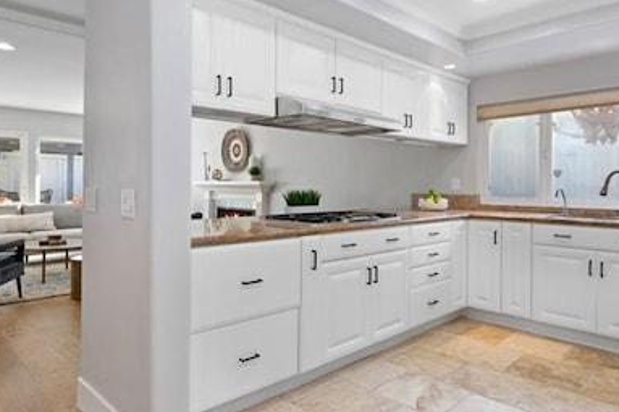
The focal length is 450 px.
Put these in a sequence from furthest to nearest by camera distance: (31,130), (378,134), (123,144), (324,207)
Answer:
(31,130) → (324,207) → (378,134) → (123,144)

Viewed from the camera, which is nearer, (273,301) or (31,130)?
(273,301)

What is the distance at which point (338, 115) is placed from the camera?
9.05 ft

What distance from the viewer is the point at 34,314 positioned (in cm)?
397

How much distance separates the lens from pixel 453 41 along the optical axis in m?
3.43

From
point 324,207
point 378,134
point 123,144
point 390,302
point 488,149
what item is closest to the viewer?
point 123,144

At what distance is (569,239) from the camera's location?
10.7ft

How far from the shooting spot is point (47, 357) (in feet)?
9.79

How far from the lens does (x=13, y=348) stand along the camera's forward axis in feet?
10.3

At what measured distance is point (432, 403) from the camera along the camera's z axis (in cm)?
240

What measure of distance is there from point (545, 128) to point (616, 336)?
1810mm

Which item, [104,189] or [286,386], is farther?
[286,386]

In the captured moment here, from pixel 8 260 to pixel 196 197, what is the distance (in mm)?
3033

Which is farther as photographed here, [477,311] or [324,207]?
[324,207]

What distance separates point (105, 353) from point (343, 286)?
131 cm

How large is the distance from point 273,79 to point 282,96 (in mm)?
107

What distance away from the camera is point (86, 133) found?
220 cm

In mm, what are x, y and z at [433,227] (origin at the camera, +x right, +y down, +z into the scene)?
(940, 153, 3424)

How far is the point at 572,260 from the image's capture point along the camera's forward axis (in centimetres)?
327

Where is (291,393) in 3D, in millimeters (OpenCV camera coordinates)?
(-101, 1024, 2508)

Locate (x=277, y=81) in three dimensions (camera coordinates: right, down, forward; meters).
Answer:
(-0.19, -0.74, 2.60)

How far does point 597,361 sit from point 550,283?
0.58 meters

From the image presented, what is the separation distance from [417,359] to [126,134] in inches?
89.2
